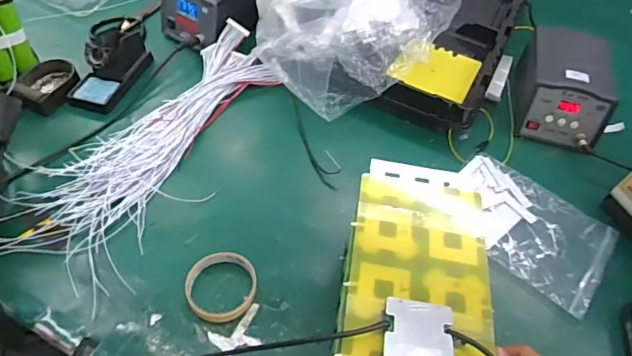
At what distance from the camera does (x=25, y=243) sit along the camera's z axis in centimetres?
60.4

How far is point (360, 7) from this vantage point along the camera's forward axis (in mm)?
792

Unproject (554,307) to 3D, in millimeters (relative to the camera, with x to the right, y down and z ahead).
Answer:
(301, 162, 610)

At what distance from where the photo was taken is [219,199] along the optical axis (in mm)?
682

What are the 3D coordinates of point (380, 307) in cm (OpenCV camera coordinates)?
(5.9, 11.8, 44.5)

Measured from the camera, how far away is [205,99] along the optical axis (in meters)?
0.741

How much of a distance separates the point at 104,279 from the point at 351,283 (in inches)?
12.36

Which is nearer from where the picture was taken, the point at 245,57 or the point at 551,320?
the point at 551,320

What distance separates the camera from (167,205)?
2.153ft

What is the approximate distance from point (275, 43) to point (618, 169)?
0.551m

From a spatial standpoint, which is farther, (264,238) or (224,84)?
(224,84)

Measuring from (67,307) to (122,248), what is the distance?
8.9cm

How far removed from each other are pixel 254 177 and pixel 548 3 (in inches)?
31.32

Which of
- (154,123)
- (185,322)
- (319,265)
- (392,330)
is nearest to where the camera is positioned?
(392,330)

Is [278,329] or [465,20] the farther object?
[465,20]

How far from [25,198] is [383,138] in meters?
0.532

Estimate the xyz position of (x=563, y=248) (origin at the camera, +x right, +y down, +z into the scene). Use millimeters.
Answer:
(340, 96, 660)

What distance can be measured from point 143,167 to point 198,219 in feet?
0.363

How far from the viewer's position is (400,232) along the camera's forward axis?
0.505 metres

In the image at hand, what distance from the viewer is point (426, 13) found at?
0.789 m

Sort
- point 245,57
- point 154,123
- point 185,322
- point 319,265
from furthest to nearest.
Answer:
point 245,57 → point 154,123 → point 319,265 → point 185,322

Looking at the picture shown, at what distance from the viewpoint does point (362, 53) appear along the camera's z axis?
75.7 centimetres

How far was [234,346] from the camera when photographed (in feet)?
1.830
